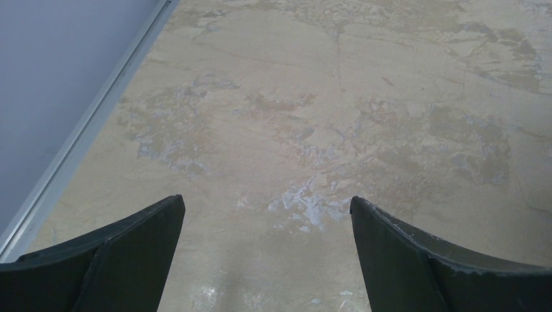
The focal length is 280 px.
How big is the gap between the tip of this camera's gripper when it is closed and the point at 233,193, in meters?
0.098

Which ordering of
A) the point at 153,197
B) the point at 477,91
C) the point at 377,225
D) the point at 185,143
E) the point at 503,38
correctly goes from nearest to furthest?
the point at 377,225
the point at 153,197
the point at 185,143
the point at 477,91
the point at 503,38

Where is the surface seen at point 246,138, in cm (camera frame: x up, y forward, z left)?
(1.9, 26.8, 3.2)

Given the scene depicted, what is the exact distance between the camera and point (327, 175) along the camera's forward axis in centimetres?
24.7

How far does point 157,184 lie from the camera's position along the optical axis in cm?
24.6

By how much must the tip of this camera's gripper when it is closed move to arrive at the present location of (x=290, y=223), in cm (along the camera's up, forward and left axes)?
(-2.8, 7.9, -1.6)

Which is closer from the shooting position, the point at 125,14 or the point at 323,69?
the point at 323,69

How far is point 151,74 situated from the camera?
0.313m

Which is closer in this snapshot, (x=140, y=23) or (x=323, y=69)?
(x=323, y=69)

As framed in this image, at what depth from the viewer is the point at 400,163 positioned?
25.1cm

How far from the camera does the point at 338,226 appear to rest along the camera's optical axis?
0.225 m

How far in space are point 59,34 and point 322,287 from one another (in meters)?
0.357

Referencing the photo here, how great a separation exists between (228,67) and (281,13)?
0.373ft

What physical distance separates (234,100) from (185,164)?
85 mm

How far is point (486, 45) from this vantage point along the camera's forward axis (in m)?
0.322

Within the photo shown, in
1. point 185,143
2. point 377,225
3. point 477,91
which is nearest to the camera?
point 377,225

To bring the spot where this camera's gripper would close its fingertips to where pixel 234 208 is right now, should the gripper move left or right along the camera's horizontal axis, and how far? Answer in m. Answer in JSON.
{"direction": "left", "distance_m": 0.030}

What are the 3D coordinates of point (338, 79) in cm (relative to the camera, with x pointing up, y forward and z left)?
(8.5, 30.2, -6.2)

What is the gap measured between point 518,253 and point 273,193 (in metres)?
0.195

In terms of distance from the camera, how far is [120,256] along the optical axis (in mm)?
90

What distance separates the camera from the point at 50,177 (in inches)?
10.69

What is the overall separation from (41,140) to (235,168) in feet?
0.704

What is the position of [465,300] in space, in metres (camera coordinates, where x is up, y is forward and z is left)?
(-0.030, 0.058, -0.039)

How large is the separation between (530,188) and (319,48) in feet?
0.805

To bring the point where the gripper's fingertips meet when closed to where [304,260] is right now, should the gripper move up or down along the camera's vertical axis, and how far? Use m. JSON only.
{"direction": "down", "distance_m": 0.054}

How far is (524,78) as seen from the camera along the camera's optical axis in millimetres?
296

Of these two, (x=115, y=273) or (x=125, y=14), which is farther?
(x=125, y=14)
